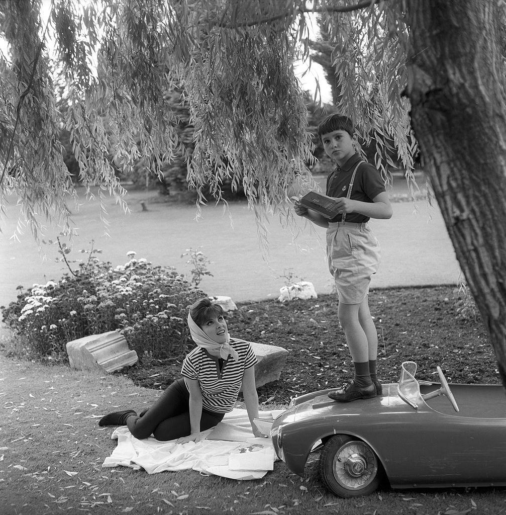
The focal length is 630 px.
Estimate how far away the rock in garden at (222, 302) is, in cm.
760.2
